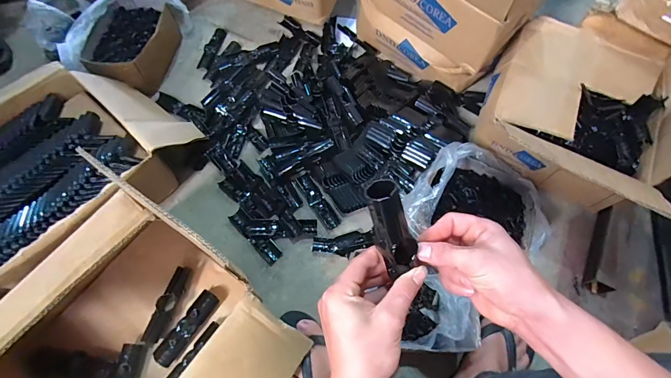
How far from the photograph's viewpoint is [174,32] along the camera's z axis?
0.86m

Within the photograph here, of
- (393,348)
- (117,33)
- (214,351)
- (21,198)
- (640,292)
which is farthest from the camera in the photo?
(117,33)

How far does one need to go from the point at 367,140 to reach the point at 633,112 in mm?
508

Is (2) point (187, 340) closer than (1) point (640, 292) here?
Yes

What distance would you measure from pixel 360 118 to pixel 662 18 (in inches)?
23.80

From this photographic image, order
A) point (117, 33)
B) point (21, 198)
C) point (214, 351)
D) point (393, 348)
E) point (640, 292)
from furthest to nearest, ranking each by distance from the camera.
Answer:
point (117, 33), point (640, 292), point (21, 198), point (214, 351), point (393, 348)

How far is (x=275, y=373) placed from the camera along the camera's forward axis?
0.54 meters

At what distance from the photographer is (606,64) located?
0.75 meters

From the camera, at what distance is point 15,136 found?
65.7 centimetres

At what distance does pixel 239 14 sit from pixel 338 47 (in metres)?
0.29

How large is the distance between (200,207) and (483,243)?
55.3 cm

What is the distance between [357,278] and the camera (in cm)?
33.1

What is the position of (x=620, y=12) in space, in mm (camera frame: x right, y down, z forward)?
(589, -366, 732)

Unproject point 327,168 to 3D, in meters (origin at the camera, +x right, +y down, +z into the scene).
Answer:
(-0.017, -0.041, 0.723)

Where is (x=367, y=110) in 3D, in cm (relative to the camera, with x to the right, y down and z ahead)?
(6.5, -16.1, 72.8)

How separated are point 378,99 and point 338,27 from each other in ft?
0.96

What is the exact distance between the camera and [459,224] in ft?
1.20

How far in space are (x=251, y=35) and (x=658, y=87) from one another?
0.92 meters

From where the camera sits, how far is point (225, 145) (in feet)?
2.50

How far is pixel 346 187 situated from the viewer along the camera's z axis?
714 mm

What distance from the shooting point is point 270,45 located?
34.58 inches

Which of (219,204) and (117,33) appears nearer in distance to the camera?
(219,204)
